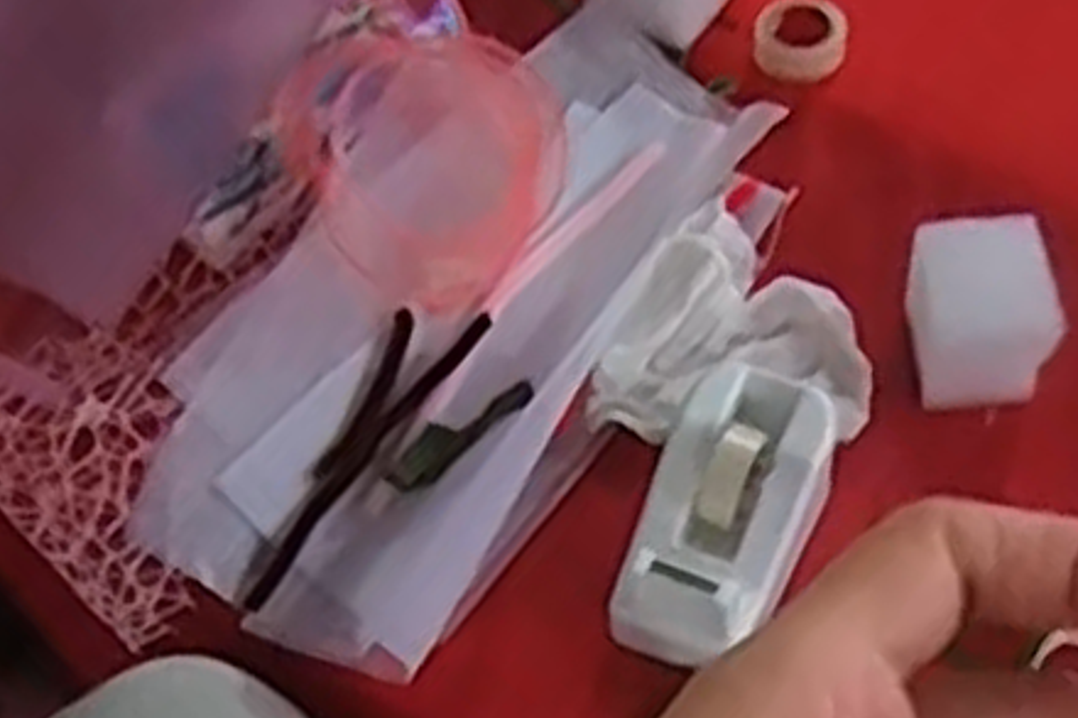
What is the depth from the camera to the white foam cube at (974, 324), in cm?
60.7
